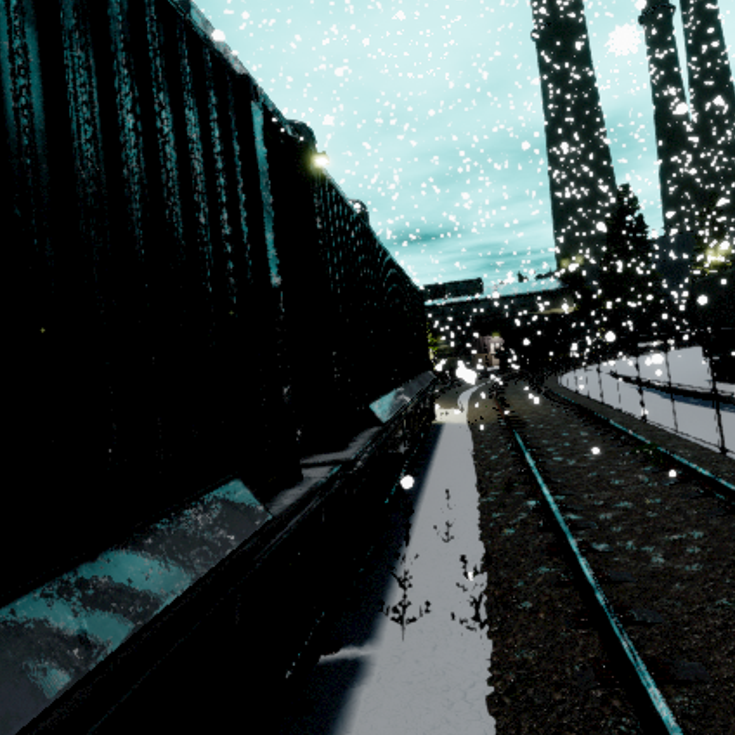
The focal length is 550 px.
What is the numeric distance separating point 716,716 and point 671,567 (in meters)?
2.05

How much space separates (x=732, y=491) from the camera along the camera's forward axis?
20.1 ft

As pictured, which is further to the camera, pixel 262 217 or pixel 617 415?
pixel 617 415

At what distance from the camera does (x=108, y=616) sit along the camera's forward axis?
1741mm

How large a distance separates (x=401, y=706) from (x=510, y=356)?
137ft

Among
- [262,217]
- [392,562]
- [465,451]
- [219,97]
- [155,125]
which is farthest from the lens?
[465,451]

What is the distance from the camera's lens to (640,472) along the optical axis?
322 inches

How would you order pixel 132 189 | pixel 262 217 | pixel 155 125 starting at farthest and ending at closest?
pixel 262 217 → pixel 155 125 → pixel 132 189

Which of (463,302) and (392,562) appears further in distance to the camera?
(463,302)

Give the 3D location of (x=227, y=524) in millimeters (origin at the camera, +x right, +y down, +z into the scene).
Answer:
(-579, 661, 2522)

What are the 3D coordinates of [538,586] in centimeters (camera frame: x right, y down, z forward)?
(155, 195, 498)

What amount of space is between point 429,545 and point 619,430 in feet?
21.1

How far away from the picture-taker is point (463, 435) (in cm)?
1442

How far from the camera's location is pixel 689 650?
144 inches

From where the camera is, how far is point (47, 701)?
1.45 metres

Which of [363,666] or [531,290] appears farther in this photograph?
[531,290]

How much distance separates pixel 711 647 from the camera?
3.64 m

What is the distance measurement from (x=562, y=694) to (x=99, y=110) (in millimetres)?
3966

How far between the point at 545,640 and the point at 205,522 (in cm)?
295

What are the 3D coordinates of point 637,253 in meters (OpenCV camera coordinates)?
(32.90, -13.85, 63.27)

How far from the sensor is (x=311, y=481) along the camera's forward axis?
3.72 meters

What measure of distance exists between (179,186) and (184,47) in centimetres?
77

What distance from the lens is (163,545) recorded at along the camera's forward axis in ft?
6.97
